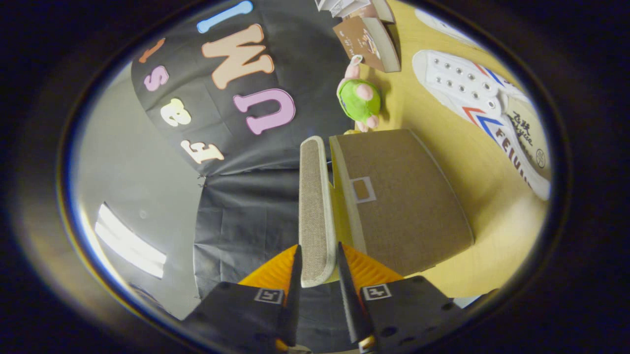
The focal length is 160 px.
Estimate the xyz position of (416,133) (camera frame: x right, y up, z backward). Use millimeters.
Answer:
(193, 113, -264)

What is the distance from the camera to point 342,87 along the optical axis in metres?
0.340

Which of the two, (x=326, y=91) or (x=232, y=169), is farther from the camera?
(x=232, y=169)

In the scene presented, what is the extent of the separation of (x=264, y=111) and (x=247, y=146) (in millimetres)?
348

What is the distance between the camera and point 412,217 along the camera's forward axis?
166 millimetres

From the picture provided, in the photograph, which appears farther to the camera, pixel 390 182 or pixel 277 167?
pixel 277 167

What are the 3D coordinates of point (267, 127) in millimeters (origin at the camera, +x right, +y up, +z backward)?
(-311, 383, -881)

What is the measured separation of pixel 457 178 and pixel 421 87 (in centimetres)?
18.3

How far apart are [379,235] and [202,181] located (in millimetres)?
1648

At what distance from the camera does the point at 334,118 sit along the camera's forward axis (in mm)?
834

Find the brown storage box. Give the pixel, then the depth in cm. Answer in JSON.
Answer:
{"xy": [403, 201], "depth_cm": 18.1}

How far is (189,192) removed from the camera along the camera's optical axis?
112.5 cm

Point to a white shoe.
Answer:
[485,105]

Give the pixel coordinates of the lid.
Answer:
(313, 206)

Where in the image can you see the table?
[497,221]

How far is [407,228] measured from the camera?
15.9 cm

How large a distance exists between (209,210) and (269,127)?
0.911 metres

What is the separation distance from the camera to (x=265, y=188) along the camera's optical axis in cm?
107.8

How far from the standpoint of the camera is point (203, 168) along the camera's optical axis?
3.902 ft

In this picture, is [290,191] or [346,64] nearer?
[346,64]

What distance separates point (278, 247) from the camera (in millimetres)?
869
